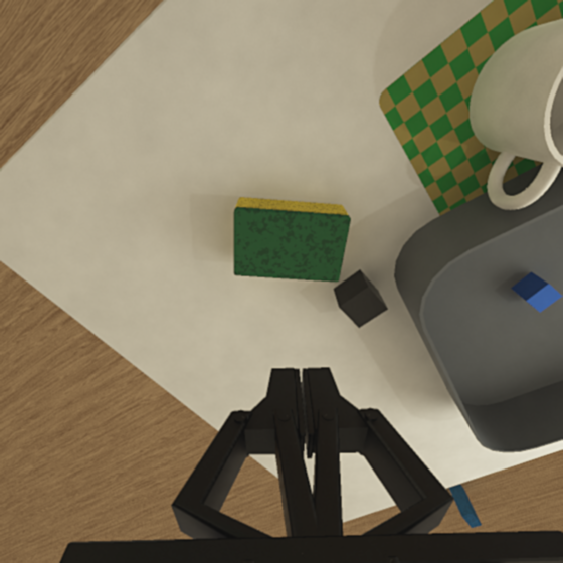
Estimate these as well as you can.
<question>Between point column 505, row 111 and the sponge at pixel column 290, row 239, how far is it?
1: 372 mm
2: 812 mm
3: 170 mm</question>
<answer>3</answer>
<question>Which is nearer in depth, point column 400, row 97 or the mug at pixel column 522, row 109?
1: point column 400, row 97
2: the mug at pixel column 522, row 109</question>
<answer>2</answer>
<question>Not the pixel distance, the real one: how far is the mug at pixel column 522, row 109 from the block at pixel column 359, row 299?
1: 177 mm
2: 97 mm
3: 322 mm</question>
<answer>1</answer>
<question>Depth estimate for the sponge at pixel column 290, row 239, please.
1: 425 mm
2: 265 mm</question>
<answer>2</answer>
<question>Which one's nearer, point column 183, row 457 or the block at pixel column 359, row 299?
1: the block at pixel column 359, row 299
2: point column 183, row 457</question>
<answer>1</answer>
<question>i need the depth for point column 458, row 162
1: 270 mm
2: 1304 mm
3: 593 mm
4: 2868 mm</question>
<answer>1</answer>
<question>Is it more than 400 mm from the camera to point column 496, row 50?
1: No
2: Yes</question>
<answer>1</answer>
